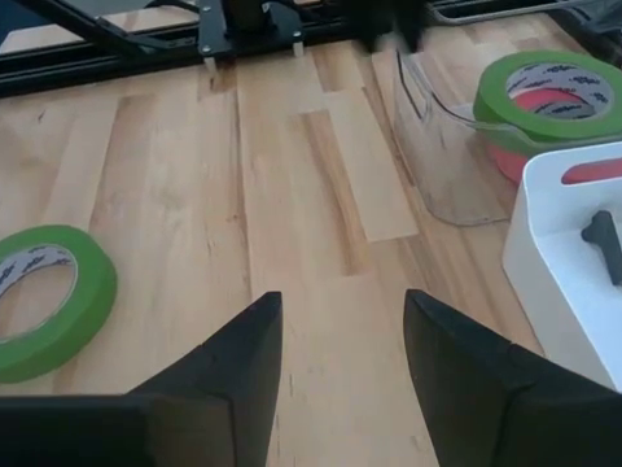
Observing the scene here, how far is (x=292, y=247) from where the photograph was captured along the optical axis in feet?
1.084

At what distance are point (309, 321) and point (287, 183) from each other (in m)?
0.135

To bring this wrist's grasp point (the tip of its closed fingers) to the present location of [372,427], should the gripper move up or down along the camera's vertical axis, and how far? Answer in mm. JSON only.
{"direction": "down", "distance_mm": 94}

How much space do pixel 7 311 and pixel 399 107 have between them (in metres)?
0.389

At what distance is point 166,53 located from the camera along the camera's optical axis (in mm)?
496

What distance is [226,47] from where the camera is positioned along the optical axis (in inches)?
19.07

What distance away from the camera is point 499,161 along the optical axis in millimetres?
356

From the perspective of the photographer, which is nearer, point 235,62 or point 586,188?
point 586,188

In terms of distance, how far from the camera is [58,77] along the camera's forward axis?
499 mm

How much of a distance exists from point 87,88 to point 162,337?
362 mm

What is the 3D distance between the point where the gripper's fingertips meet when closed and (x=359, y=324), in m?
0.183

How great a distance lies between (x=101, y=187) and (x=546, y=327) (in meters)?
0.378

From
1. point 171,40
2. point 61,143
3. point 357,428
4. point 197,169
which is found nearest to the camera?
point 357,428

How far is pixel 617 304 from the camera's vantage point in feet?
0.906

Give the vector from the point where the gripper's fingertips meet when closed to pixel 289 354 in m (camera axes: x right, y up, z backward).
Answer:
(-0.023, -0.061, -0.168)

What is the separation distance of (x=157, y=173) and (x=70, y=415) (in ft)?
1.283

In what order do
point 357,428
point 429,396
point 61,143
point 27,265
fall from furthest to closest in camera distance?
1. point 61,143
2. point 27,265
3. point 357,428
4. point 429,396

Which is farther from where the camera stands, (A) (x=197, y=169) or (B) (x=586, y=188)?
(A) (x=197, y=169)

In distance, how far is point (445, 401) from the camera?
0.082m

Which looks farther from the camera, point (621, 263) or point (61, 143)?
point (61, 143)

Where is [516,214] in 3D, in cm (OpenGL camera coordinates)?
(13.0, 1.2, -26.6)

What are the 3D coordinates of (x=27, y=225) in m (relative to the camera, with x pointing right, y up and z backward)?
(-0.253, 0.007, -0.370)

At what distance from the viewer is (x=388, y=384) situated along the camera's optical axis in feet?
0.852

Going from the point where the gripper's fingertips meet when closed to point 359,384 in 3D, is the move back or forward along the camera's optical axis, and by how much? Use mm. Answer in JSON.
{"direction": "forward", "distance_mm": 152}

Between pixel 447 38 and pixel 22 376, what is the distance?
53.3 centimetres

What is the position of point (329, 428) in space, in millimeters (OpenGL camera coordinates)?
(11, -115, -247)

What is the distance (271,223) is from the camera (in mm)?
347
